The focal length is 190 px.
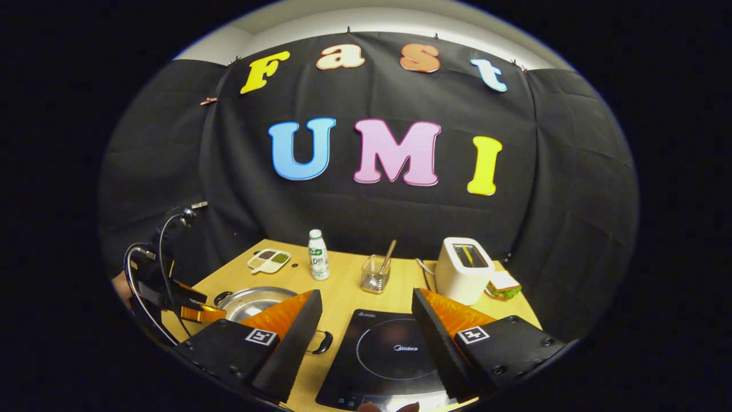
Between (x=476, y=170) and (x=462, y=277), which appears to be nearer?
(x=462, y=277)

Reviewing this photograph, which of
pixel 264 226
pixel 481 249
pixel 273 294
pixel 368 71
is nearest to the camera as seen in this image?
pixel 273 294

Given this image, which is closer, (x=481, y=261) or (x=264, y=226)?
(x=481, y=261)

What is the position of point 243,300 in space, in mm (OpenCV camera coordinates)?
(-339, 279, 359)

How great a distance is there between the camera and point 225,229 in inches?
33.25

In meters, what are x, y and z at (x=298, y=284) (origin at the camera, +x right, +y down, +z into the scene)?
(-0.238, 0.288, 0.557)

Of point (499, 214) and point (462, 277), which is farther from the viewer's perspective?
point (499, 214)

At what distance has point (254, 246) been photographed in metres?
0.79

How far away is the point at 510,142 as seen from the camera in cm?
69.0

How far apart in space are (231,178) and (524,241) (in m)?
1.69

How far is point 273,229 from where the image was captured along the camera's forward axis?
91.6cm

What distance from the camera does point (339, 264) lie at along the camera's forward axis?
0.71 meters

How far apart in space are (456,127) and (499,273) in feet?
2.43

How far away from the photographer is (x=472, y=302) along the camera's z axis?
0.42 metres

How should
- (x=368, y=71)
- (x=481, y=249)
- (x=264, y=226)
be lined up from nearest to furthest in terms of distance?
(x=481, y=249) < (x=368, y=71) < (x=264, y=226)

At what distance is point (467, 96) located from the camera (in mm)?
663

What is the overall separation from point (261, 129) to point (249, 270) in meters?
0.76

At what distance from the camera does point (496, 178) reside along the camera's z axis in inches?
29.60

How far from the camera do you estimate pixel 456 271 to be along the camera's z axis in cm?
42.7

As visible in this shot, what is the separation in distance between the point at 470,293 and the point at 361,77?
3.648 ft

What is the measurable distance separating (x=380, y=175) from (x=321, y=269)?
1.687 feet

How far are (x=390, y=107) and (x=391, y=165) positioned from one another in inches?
12.83

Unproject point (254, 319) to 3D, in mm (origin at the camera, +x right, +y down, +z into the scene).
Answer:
(-73, 80, 82)
